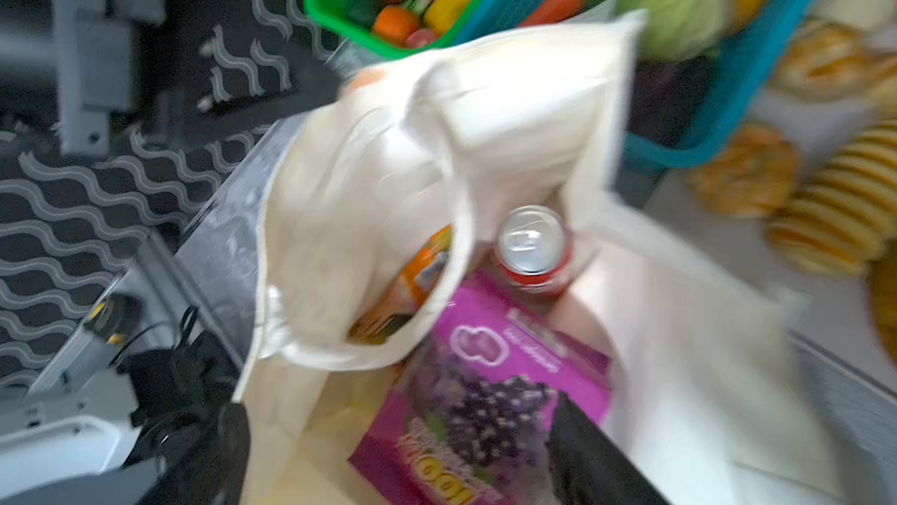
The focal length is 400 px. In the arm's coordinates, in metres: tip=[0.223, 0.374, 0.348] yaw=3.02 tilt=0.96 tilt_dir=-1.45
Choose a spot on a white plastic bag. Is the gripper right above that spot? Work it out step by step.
White plastic bag: at (483, 128)
Going straight down, the gripper lands at: (496, 410)
Error right in the picture: about 0.019 m, ignoring height (the point only appears left of the landing spot because of the viewpoint)
Error up in the picture: about 0.131 m
Picture right, in the arm's axes = (cos(yaw), sin(yaw)) = (cos(3.02), sin(3.02)) = (-0.993, 0.121)
Picture up, in the arm's axes = (-sin(yaw), cos(yaw)) = (-0.121, -0.993)
Move = error right * picture right + error up * picture up = 0.019 * (-0.993, 0.121) + 0.131 * (-0.121, -0.993) = (-0.035, -0.128) m
Target = tip + move = (0.223, 0.374) + (-0.035, -0.128) = (0.188, 0.246) m
Distance to move = sqrt((-0.035)^2 + (-0.128)^2) = 0.133 m
Lined up (within 0.02 m)? 0.133 >= 0.02, so no
